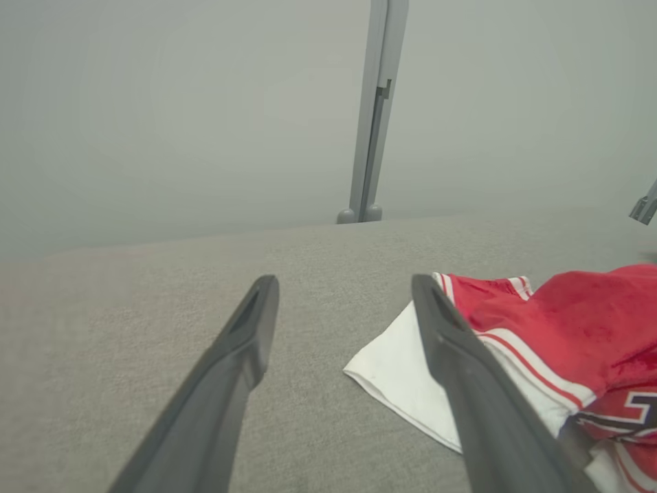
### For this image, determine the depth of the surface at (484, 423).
58 mm, roughly.

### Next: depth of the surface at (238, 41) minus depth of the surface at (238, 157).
I'd say -98 mm.

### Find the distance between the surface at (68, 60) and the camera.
500 mm from the camera.

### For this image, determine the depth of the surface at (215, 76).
It's about 560 mm away.

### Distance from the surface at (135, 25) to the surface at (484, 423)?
roughly 639 mm

